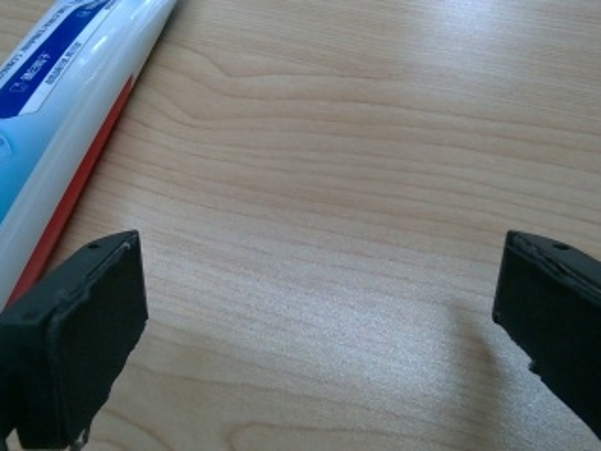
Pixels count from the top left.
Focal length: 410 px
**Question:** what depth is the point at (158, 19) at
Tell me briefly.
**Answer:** The depth is 16.7 centimeters.

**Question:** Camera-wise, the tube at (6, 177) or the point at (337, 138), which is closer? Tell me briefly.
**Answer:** The tube at (6, 177) is in front.

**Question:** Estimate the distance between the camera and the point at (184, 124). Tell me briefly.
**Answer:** The camera is 15.3 centimeters from the point at (184, 124).

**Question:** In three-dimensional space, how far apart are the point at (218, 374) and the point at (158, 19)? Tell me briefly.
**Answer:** ~14.4 centimeters

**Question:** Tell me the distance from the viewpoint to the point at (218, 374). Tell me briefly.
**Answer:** 10.8 centimeters, roughly.

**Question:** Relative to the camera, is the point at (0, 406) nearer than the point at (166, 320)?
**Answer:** yes

